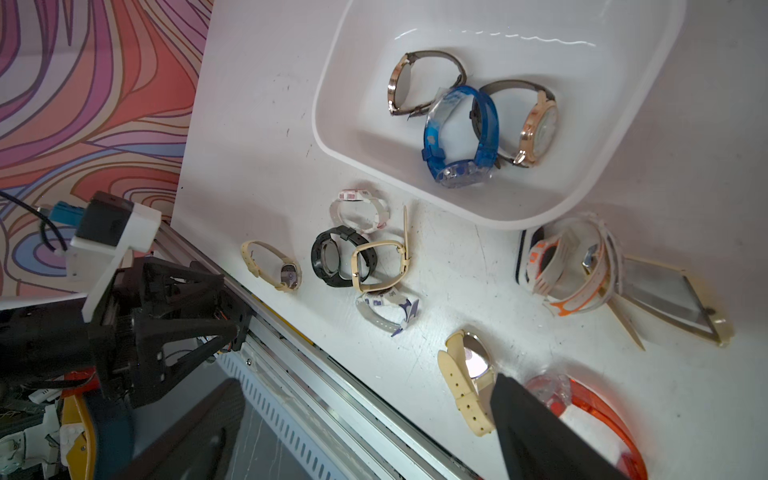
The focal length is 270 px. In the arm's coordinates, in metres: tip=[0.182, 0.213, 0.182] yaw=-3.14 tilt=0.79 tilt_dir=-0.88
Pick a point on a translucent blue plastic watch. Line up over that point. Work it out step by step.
Translucent blue plastic watch: at (465, 172)
Where the gripper would land: (479, 322)
Offset right in the image ≈ 0.000 m
Offset up in the image ≈ 0.118 m
Image right, in the arm's axes = (cos(yaw), sin(yaw)) = (cos(-3.14), sin(-3.14)) = (-1.000, -0.002)
Image up, in the arm's axes = (-sin(yaw), cos(yaw)) = (0.002, -1.000)
Move = offset right · image right + offset up · image up = 0.000 · (-1.000, -0.002) + 0.118 · (0.002, -1.000) = (0.000, -0.118) m
Goal = tip + move = (0.182, 0.213) + (0.000, -0.118) = (0.182, 0.095) m
Distance to move = √(0.000² + (-0.118)²) = 0.118 m
Lined up before the move (within 0.02 m)? 0.118 ≥ 0.02, so no
